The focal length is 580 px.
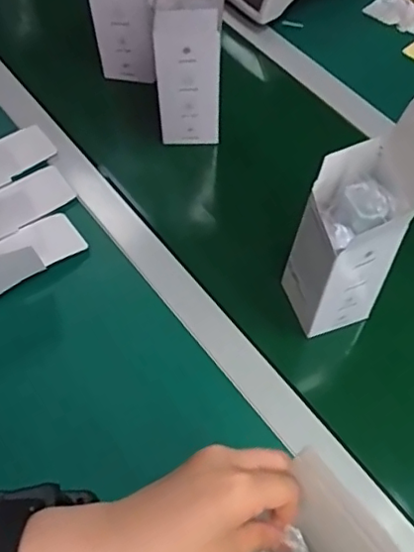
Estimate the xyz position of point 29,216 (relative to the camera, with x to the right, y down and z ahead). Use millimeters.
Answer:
(-201, -67, 663)

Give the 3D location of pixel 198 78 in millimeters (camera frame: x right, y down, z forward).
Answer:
(-9, -222, 656)

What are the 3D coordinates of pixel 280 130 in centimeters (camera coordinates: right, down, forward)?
(13.0, -25.5, 102.1)

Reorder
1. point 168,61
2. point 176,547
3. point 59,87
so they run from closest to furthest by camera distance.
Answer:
point 176,547, point 168,61, point 59,87

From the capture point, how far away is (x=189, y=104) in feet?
2.240

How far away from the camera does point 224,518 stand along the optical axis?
29.3cm

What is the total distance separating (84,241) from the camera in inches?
25.64

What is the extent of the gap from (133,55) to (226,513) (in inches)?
25.38

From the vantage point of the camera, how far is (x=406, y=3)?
871 millimetres

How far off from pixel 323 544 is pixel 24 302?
410 millimetres

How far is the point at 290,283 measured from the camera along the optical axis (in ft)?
1.948

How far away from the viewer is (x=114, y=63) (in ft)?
2.564

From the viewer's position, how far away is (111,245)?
65.7cm

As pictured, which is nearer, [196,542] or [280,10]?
[196,542]

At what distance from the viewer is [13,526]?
31.2 centimetres

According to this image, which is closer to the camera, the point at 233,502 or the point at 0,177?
the point at 233,502

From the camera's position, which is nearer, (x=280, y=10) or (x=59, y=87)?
(x=280, y=10)

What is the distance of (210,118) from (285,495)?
0.501m

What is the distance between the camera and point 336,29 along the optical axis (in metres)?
0.860

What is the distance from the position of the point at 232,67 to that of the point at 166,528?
80.3 centimetres

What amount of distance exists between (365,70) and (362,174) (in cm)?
41.4

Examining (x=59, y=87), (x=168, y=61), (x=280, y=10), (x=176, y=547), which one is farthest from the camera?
(x=59, y=87)

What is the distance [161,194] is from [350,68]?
350 mm
